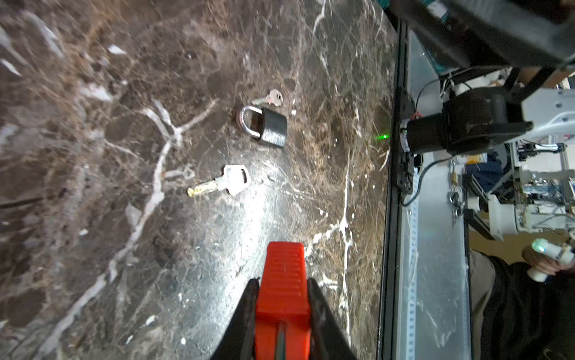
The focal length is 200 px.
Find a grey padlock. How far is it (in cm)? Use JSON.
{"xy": [272, 121], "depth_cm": 19.4}
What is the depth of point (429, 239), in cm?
44.6
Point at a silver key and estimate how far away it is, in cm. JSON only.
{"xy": [234, 180], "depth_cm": 17.7}
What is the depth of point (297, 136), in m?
0.230
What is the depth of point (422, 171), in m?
0.452
